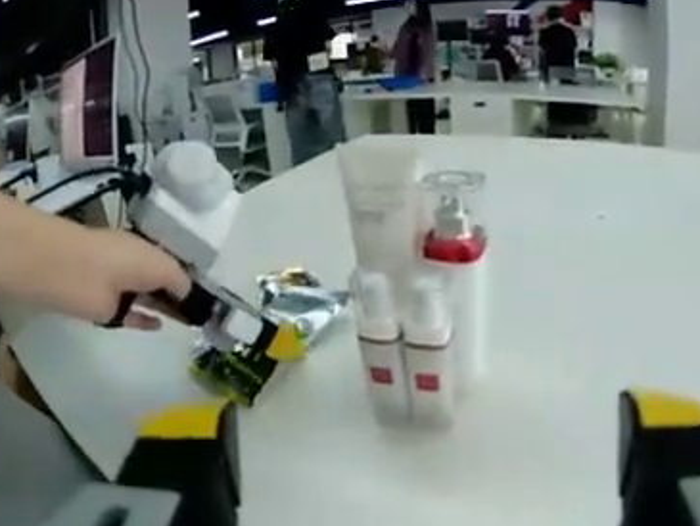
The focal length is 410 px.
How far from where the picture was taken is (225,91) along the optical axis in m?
3.218

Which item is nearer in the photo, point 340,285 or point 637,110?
point 340,285

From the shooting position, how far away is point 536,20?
3882 millimetres

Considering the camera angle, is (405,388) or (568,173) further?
(568,173)

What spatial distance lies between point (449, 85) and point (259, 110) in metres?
1.584

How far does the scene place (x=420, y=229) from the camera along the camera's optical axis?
0.838ft

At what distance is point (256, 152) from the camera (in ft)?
11.359

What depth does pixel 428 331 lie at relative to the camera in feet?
0.745

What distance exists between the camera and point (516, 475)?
21.7 centimetres

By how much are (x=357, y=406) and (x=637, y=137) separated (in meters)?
3.153

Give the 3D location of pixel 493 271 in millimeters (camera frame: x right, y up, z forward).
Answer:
(163, -11, 440)

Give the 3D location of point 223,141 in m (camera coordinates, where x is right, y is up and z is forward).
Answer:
(-1.193, 1.071, 3.452)

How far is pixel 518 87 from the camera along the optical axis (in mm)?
2538

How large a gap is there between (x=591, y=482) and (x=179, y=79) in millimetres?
4345

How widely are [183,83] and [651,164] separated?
13.211 ft

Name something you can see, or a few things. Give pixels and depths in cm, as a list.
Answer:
- table (679, 283): 34.0 cm

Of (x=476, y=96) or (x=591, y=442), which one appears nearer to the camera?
(x=591, y=442)

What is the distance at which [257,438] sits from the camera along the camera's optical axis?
11.14 inches
